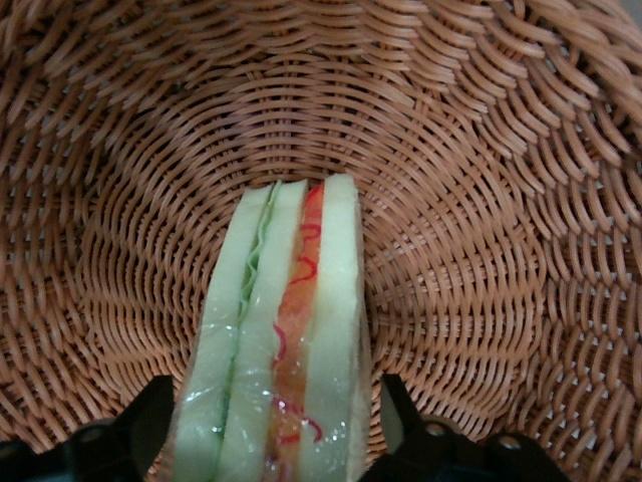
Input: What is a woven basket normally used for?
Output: Holding or carrying things
Input: Camera-to-point at (264, 397) range, in cm? Answer in a sentence.
Output: The image puts the point at (264, 397) at a depth of 13.3 cm.
Input: Is the point at (601, 97) farther from the camera than the point at (113, 286)?
Output: no
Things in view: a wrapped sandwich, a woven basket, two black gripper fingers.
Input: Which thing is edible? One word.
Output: Sandwich
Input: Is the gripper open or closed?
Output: The gripper is open, with its two fingers apart.
Input: Find out if the sandwich at (275, 352) is farther than 20 cm from the camera
Output: no
